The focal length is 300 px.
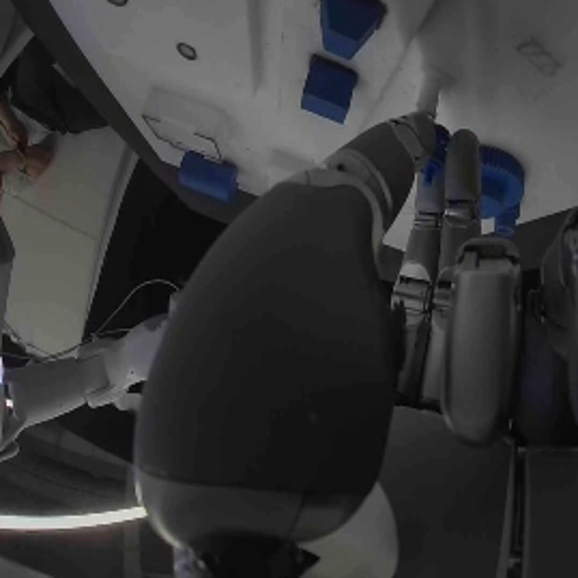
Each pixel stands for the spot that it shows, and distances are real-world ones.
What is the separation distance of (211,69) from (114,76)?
0.426 feet

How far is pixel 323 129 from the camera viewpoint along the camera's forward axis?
16.9cm

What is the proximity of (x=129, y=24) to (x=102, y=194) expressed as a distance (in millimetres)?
1536

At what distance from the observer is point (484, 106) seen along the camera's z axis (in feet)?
0.34

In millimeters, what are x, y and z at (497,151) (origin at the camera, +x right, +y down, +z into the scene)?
(115, -60, 126)

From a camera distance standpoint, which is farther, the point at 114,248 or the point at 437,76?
the point at 114,248

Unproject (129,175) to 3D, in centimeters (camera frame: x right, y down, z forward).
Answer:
(-90.5, -46.2, 148.3)

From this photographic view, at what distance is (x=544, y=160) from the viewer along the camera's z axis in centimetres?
11.4

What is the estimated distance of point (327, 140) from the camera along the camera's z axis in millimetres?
183

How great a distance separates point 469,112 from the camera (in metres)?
0.11

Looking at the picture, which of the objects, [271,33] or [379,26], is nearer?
[379,26]

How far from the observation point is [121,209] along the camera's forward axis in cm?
148.4

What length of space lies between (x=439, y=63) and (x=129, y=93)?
25.6 centimetres

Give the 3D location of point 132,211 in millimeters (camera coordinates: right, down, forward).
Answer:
(-867, -301, 1485)

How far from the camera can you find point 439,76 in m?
0.10

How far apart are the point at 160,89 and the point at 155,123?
0.02 m

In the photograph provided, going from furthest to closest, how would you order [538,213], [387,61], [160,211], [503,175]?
[160,211] > [538,213] > [503,175] > [387,61]

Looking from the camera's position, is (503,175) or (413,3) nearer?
(413,3)

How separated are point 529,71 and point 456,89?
0.04 m

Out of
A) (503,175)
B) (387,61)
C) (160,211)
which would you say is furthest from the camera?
(160,211)

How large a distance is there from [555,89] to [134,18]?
210mm

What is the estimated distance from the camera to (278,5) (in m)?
0.10

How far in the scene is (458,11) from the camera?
0.07 m
